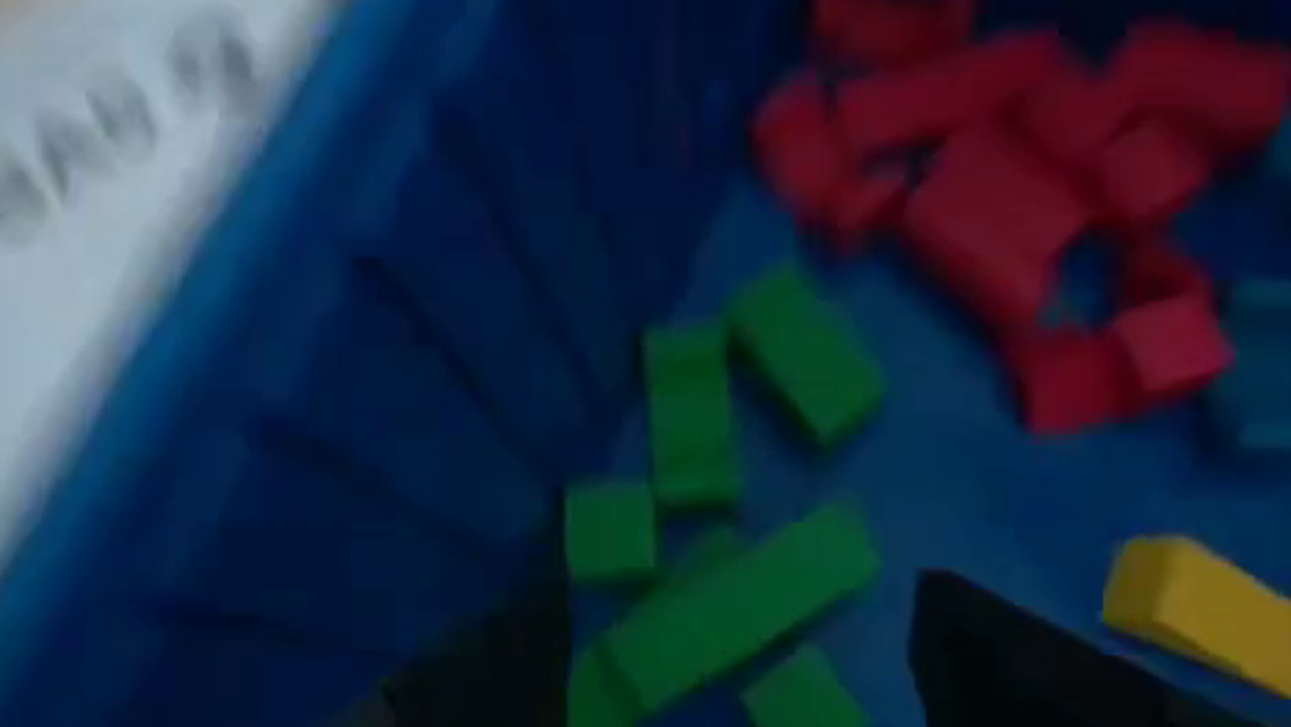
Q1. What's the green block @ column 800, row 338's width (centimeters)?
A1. 3.4cm

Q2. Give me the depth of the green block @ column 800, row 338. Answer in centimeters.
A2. 31.8cm

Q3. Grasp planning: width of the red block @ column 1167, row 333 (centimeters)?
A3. 3.3cm

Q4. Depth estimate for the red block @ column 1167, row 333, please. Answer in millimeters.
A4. 296mm

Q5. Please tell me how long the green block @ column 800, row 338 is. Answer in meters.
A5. 0.063m

